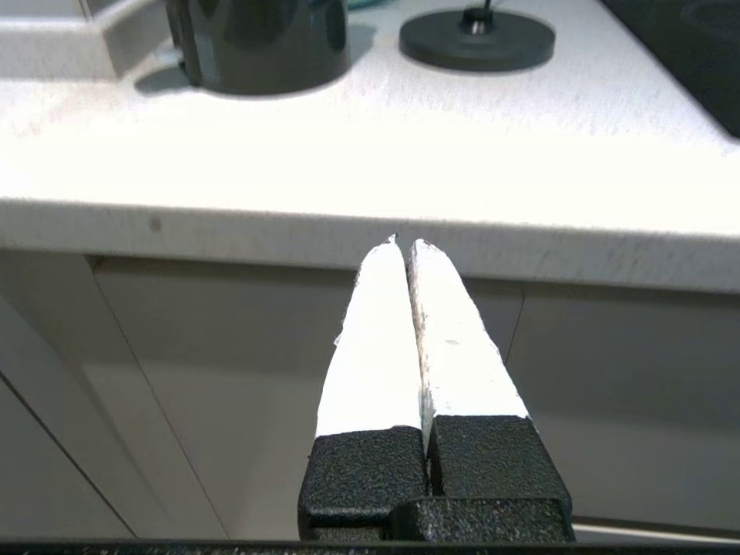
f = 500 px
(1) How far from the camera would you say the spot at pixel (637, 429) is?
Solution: 15.8 inches
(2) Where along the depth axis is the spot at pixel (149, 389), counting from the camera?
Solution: 17.0 inches
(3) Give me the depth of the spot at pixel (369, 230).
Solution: 10.8 inches
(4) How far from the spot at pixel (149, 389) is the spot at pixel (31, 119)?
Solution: 9.2 inches
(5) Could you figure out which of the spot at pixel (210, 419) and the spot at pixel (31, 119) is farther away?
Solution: the spot at pixel (210, 419)
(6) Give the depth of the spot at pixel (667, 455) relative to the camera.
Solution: 16.8 inches
